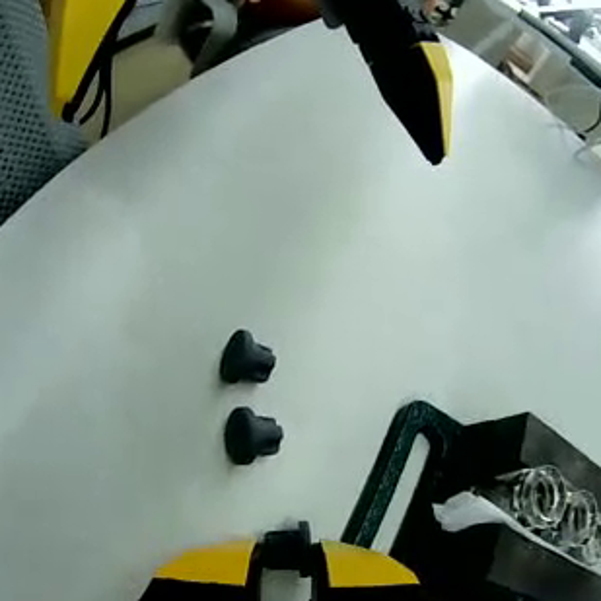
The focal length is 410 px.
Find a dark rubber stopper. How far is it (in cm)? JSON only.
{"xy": [253, 436], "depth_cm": 12.4}
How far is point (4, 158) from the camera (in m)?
0.149
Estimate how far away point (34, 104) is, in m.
0.143
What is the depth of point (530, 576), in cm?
9.7
